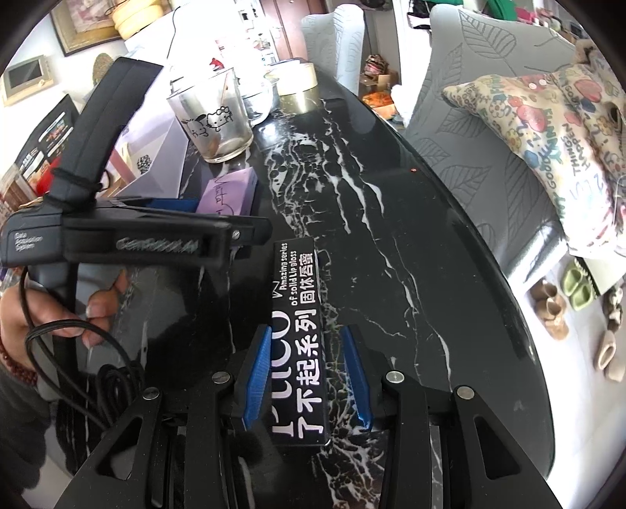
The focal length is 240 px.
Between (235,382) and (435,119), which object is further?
(435,119)

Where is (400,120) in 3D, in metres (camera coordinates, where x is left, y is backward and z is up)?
(-0.705, -1.483, 1.113)

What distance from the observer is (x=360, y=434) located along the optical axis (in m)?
0.099

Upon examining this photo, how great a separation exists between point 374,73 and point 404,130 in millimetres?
1896

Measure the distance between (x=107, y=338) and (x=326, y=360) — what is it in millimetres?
206

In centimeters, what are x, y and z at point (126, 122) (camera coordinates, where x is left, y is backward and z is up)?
(8.3, -7.2, 6.6)

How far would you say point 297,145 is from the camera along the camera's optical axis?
0.252 m

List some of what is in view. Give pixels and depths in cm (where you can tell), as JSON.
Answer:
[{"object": "bench", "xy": [411, 243], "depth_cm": 15.3}, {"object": "cushion", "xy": [556, 145]}, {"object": "chair", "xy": [486, 133], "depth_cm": 23.4}, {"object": "long box", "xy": [299, 333], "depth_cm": 11.3}]

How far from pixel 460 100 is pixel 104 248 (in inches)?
14.08

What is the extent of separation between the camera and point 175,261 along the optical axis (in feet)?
0.315

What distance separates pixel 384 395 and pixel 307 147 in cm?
24.9

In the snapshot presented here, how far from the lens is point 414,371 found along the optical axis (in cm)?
11.0

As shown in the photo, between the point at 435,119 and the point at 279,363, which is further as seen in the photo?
the point at 435,119

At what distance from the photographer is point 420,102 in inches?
14.38

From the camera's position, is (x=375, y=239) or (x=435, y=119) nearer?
(x=375, y=239)

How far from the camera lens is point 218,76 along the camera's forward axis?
0.179m

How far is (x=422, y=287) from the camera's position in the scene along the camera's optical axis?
13.5 centimetres

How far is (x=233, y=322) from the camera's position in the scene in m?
0.149
